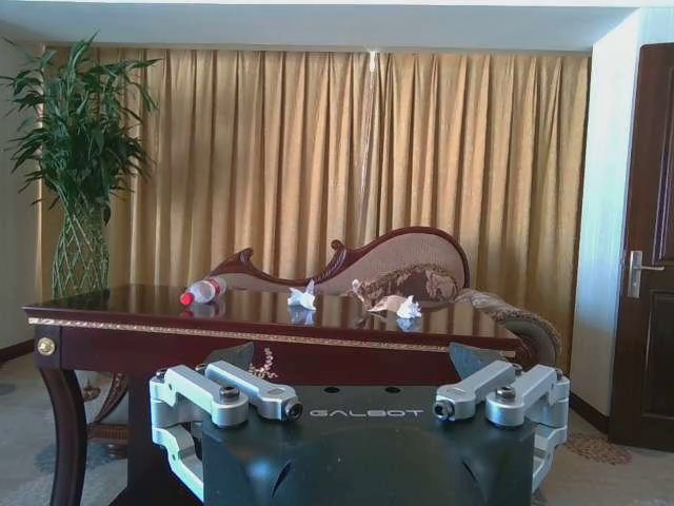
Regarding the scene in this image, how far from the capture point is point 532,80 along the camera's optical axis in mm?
2981

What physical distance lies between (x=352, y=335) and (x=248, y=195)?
2.38 meters

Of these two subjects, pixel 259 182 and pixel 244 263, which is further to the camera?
pixel 259 182

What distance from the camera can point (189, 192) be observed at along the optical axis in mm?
3163

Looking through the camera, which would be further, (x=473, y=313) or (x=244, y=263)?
(x=244, y=263)

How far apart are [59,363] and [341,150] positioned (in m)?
2.40

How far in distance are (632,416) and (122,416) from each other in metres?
2.44

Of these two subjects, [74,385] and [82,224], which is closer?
[74,385]

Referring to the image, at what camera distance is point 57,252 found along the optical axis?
2.46 metres

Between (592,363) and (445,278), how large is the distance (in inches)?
40.60

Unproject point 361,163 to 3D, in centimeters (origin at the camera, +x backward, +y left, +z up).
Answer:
(-304.8, -21.1, 67.8)

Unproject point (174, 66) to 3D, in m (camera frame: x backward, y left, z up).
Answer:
(-3.113, 1.210, 1.437)

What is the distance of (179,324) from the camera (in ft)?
3.21

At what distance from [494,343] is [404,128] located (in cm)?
243.3

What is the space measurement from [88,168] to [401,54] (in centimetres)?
225.6

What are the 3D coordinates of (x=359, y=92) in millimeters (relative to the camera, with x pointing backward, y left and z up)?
(-3026, -194, 1203)

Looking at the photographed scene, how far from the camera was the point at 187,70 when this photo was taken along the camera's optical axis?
310.9cm

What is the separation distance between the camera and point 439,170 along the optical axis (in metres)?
3.07

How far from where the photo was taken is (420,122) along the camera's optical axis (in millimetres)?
3050

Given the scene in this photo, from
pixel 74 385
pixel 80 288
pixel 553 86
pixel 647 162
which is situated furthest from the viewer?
pixel 553 86

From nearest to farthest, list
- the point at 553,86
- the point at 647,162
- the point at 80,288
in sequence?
the point at 647,162 < the point at 80,288 < the point at 553,86

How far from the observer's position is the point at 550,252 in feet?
9.94

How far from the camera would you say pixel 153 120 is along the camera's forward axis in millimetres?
3142
